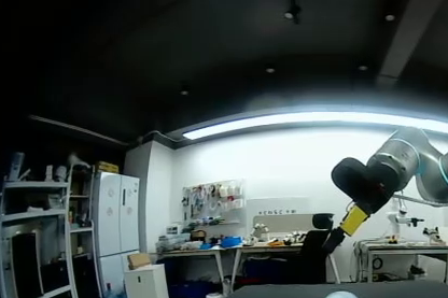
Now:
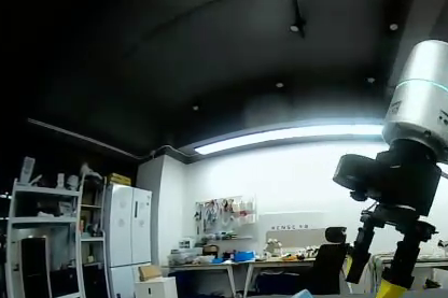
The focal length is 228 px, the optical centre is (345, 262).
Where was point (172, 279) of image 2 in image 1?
[161, 266]
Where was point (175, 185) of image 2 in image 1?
[162, 171]
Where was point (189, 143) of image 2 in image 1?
[177, 128]
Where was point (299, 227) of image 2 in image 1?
[286, 212]
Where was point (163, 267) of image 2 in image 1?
[151, 254]
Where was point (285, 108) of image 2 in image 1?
[277, 95]
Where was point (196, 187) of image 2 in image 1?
[184, 172]
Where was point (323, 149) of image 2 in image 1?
[313, 134]
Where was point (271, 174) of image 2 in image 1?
[259, 159]
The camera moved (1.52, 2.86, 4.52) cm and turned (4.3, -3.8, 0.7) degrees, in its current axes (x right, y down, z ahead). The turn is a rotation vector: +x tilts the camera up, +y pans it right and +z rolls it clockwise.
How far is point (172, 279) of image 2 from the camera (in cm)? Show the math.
In image 1: (161, 266)
Lens distortion: too large to triangulate
Depth by eye ≈ 208.2 cm
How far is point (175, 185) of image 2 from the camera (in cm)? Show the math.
In image 1: (162, 171)
Lens distortion: too large to triangulate
Depth by eye ≈ 282.3 cm
